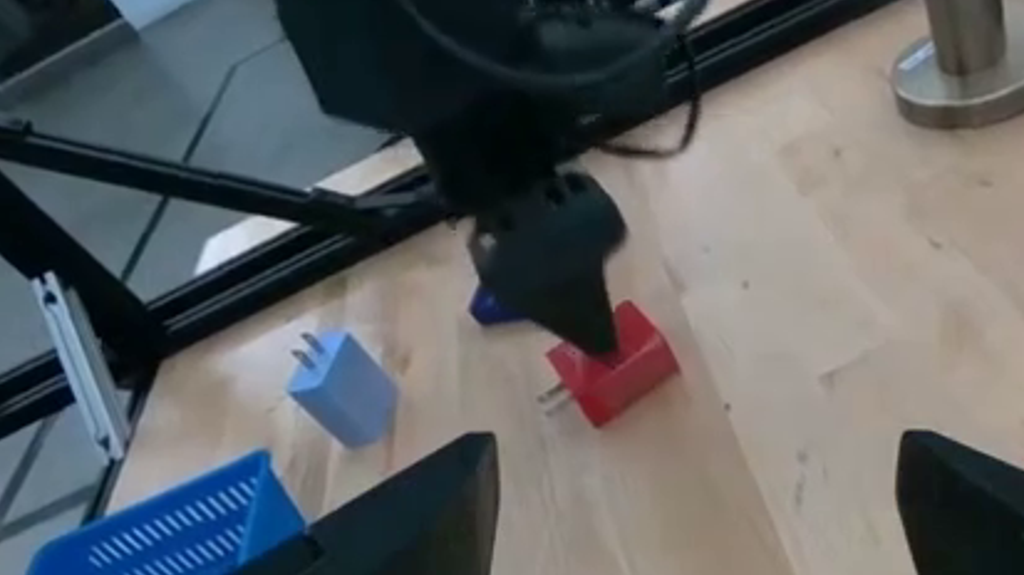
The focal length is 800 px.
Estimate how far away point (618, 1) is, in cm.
216.3
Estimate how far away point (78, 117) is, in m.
4.696
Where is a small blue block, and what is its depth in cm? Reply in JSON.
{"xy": [343, 385], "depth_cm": 46.9}
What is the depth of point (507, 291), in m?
0.297
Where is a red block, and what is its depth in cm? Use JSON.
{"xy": [606, 382], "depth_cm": 40.9}
